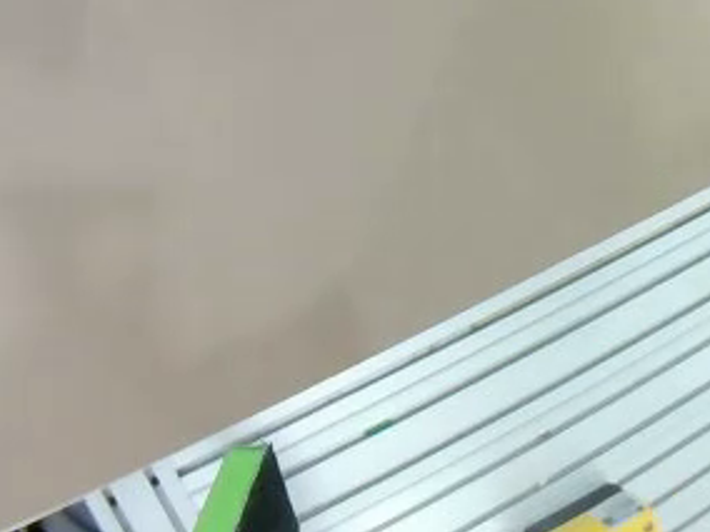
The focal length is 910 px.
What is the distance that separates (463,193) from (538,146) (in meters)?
0.046

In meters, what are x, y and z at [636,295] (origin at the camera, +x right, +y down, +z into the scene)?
(0.193, 0.022, 0.608)

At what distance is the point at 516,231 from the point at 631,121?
8.5 cm

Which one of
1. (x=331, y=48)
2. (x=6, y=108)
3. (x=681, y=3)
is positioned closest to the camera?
(x=6, y=108)

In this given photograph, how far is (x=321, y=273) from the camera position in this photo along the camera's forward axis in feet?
1.375

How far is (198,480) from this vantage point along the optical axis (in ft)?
1.821

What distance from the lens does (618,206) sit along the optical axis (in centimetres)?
45.1

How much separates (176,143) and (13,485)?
0.571 feet

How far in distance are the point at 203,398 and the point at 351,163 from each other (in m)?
0.127

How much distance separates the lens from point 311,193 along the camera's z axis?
41.5cm

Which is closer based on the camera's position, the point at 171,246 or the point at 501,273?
the point at 171,246

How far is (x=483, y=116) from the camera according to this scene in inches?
16.93

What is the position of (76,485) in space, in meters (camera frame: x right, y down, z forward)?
(-0.131, 0.101, 0.401)

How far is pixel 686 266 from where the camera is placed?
616 mm

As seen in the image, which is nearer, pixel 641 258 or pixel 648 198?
pixel 648 198

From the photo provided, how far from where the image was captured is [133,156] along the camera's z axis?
1.301ft

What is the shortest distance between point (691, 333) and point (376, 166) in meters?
0.320

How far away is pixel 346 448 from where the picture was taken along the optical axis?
1.878ft

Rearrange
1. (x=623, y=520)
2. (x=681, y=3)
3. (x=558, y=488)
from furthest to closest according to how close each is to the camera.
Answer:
1. (x=558, y=488)
2. (x=623, y=520)
3. (x=681, y=3)

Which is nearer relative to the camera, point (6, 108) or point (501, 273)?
point (6, 108)

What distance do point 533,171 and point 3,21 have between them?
262 millimetres

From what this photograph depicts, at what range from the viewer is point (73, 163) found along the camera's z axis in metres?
0.391

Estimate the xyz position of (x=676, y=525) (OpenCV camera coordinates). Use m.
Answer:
(0.233, 0.199, 0.632)
